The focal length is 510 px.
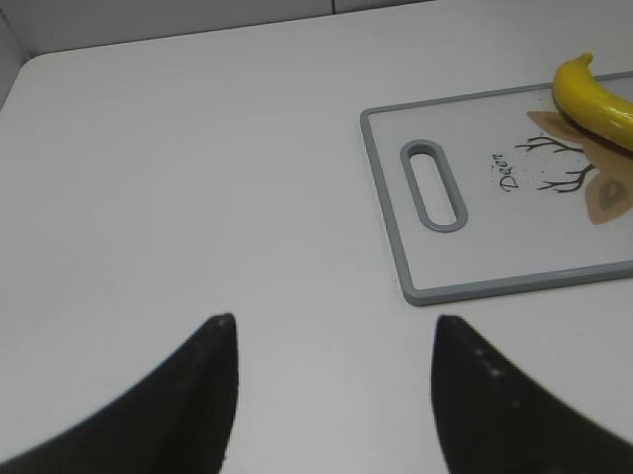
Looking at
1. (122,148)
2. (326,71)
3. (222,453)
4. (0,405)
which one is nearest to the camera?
(222,453)

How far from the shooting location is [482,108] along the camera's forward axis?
49.6 centimetres

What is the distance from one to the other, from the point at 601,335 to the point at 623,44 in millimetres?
362

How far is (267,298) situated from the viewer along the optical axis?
39.5 cm

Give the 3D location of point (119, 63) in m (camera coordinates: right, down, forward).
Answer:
(-0.236, -0.208, 0.616)

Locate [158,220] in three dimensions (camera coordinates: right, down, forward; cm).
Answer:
(-13.9, -1.5, 45.4)

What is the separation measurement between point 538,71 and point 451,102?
0.357ft

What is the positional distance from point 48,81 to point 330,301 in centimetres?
45.4

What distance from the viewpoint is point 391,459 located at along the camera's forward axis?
0.318 meters

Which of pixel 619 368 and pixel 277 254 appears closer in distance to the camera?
pixel 619 368

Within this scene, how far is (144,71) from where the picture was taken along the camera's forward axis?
0.600 meters

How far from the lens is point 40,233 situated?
18.02 inches

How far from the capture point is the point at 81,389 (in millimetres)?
366

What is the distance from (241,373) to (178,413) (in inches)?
11.39

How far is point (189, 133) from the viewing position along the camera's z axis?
20.62 inches

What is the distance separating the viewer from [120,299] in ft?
1.337

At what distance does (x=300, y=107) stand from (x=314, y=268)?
0.670ft

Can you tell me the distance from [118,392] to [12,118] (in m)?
0.368

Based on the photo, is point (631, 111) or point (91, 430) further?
point (631, 111)

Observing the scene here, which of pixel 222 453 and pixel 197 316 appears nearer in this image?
pixel 222 453

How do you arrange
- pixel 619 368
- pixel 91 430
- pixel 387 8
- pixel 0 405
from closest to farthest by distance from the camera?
pixel 91 430
pixel 619 368
pixel 0 405
pixel 387 8

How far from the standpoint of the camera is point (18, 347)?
390 millimetres

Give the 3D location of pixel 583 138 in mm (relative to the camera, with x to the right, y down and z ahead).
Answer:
(239, -88, 457)
